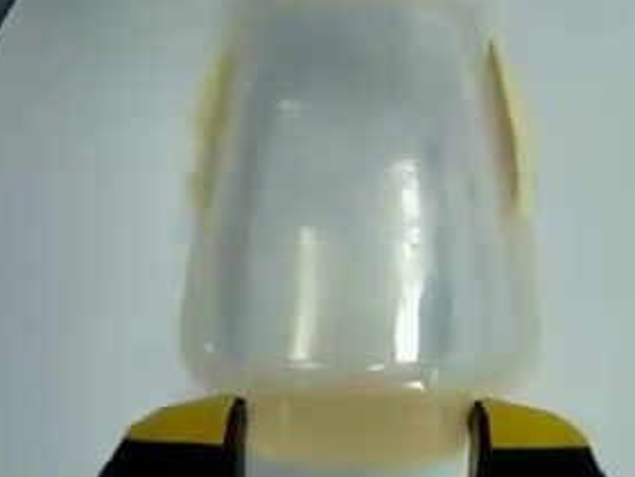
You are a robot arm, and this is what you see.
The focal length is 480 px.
the spot at pixel (312, 73) z distance from camera: 23.8 cm
the spot at pixel (7, 200) z-depth: 24.0 cm
distance from camera to the spot at pixel (53, 127): 25.8 cm
range to the spot at pixel (294, 68): 23.9 cm
the spot at pixel (138, 222) camera depth: 24.2 cm
the spot at pixel (312, 73) → the spot at pixel (7, 200) length: 19.5 cm
the spot at pixel (215, 89) depth from viewpoint: 24.3 cm
the spot at pixel (360, 98) z distance from camera: 23.2 cm
